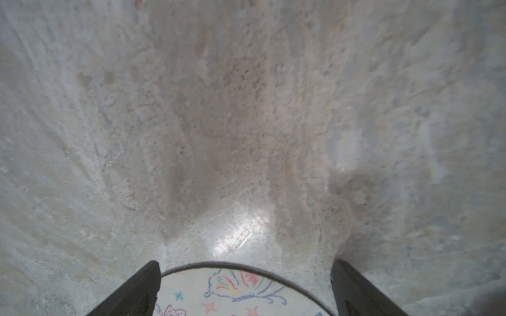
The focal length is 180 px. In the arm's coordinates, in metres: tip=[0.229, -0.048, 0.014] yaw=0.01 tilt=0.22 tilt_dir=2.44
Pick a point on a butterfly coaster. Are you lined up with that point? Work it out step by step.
Butterfly coaster: at (241, 292)
Spot straight below the gripper: (250, 254)
Offset right in the image ≈ -0.005 m
Offset up in the image ≈ -0.031 m
Image right, in the arm's axes = (cos(yaw), sin(yaw)) = (cos(0.01), sin(0.01)) = (1.000, 0.010)
Image up, in the arm's axes = (-sin(yaw), cos(yaw)) = (-0.010, 1.000)
Move = offset right × image right + offset up × image up = -0.005 × (1.000, 0.010) + (-0.031) × (-0.010, 1.000) = (-0.005, -0.031) m
New position = tip + move = (0.229, -0.048) + (-0.005, -0.031) = (0.224, -0.079) m
Distance to move = √((-0.005)² + (-0.031)²) = 0.031 m
Lined up (within 0.02 m)? 0.031 ≥ 0.02, so no
